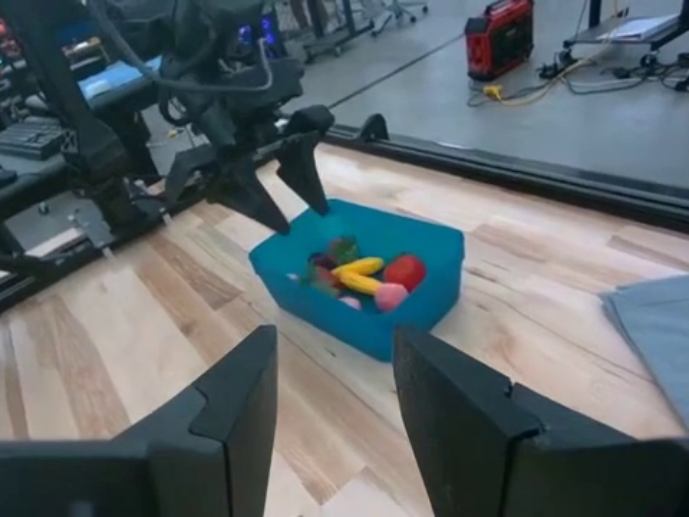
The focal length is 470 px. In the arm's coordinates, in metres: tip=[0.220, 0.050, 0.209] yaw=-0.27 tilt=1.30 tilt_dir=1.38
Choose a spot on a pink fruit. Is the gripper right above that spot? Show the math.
Pink fruit: at (383, 296)
Spot straight below the gripper: below the image
Offset right in the image ~ 0.020 m
Offset up in the image ~ 0.249 m
Image right, in the arm's axes = (cos(yaw), sin(yaw)) = (cos(-0.27), sin(-0.27)) = (0.964, -0.267)
Image up, in the arm's axes = (-sin(yaw), cos(yaw)) = (0.267, 0.964)
Move = offset right * image right + offset up * image up = 0.020 * (0.964, -0.267) + 0.249 * (0.267, 0.964) = (0.086, 0.235) m
New position = tip + move = (0.220, 0.050) + (0.086, 0.235) = (0.306, 0.285) m
Distance to move = sqrt(0.086**2 + 0.235**2) = 0.250 m
Lined up (within 0.02 m)? 0.250 >= 0.02, so no
